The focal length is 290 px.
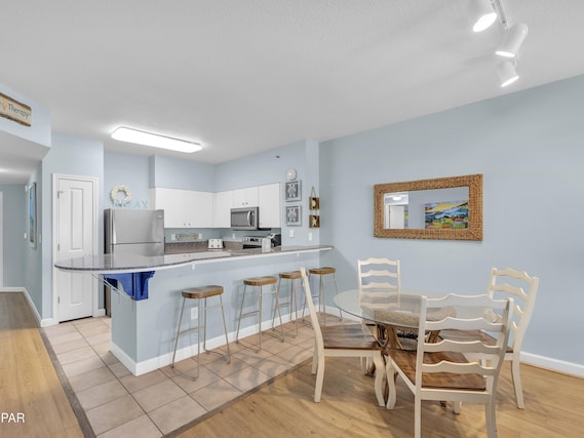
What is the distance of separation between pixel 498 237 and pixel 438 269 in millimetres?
657

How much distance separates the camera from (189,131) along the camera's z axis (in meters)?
3.79

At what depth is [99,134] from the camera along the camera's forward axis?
12.4ft

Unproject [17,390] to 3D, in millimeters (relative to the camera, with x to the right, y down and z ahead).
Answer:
(-2198, 1372, 2257)

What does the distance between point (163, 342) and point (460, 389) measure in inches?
93.3

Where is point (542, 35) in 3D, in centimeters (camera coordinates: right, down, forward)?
(166, -123, 204)

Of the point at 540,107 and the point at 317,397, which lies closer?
the point at 317,397

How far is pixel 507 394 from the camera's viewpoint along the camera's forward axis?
2.35 metres

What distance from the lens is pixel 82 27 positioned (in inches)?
69.0

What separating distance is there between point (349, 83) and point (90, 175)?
144 inches

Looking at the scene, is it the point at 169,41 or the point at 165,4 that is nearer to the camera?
the point at 165,4

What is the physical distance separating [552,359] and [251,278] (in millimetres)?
2926

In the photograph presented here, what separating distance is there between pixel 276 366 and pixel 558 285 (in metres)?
2.62

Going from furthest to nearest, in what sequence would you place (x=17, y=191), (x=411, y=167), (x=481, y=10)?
(x=17, y=191) > (x=411, y=167) > (x=481, y=10)

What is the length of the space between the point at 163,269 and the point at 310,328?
78.6 inches

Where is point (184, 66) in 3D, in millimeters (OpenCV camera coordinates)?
(-842, -1188, 2249)

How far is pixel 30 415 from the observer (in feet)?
6.45

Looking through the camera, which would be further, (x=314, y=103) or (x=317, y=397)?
(x=314, y=103)

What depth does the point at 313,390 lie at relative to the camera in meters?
2.36

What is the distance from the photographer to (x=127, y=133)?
3699 mm

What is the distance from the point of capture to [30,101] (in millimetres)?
2696

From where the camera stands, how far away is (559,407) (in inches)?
86.6

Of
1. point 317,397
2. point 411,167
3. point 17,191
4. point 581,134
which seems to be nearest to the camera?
point 317,397
